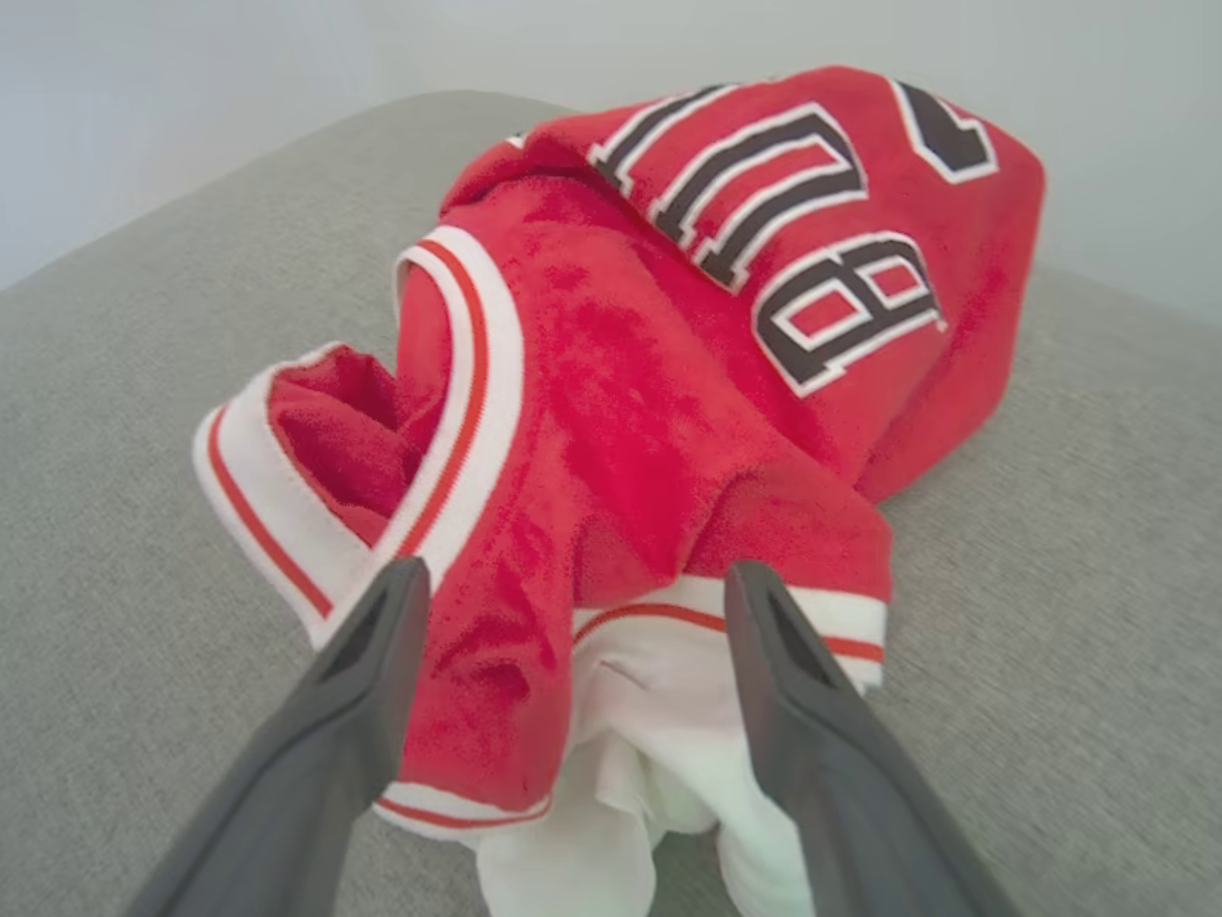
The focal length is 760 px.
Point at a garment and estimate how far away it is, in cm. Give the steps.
Position in the image: (661, 388)
Edge pixels: (446, 839), (718, 86)
Size in the image = sqrt((718 - 446)^2 + (839 - 86)^2) = 801 px
Physical size: about 17.6 cm
Distance = focal length * physical size / size in the image = 760 * 17.6 / 801 = 16.7 cm
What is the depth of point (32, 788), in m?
0.219
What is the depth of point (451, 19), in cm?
77.5
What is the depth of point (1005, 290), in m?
0.202
